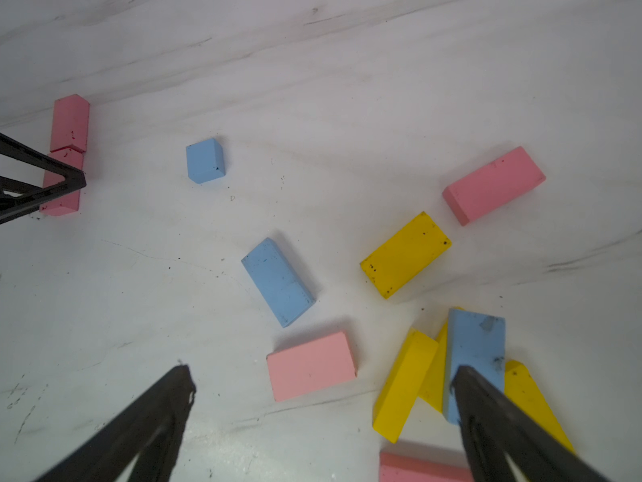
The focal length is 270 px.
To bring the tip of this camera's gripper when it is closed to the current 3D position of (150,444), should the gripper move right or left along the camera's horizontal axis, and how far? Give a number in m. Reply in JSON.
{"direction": "left", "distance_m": 0.050}

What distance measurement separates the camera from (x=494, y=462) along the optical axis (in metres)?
0.08

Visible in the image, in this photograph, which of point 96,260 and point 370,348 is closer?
point 370,348

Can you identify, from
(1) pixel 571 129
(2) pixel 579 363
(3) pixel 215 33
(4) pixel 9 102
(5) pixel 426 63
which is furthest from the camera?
(4) pixel 9 102

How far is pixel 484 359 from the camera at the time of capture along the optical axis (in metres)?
0.16

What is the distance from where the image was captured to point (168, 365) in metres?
0.22

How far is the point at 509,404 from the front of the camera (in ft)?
0.25

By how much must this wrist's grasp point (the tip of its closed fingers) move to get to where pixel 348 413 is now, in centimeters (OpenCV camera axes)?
(2.0, 6.7, 9.9)

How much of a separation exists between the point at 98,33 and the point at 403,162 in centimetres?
39.6

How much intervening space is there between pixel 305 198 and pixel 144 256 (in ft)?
0.51

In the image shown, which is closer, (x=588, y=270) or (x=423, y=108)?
(x=588, y=270)

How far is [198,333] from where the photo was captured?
0.23 metres

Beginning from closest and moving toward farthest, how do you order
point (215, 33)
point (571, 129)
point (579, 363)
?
1. point (579, 363)
2. point (571, 129)
3. point (215, 33)

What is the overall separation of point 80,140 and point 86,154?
0.045 feet

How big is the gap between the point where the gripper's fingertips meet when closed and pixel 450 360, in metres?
0.11

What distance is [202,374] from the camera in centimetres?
21.8

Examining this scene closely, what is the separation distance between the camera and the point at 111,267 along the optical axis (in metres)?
0.25

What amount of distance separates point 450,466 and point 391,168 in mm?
199

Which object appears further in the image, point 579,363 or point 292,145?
point 292,145

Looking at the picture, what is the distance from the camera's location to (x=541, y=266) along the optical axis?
194 mm

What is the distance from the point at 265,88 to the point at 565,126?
260mm

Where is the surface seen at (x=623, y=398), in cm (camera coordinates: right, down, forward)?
(18.8, 9.1, 17.2)

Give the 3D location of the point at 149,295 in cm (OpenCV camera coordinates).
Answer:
(-15.2, 4.4, 23.9)

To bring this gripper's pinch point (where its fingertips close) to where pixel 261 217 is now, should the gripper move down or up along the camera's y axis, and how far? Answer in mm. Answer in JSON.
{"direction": "up", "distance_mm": 67}

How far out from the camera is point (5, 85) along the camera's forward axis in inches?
12.92

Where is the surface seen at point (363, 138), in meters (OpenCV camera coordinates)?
(0.037, -0.085, 0.236)

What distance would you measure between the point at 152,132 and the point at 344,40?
0.703ft
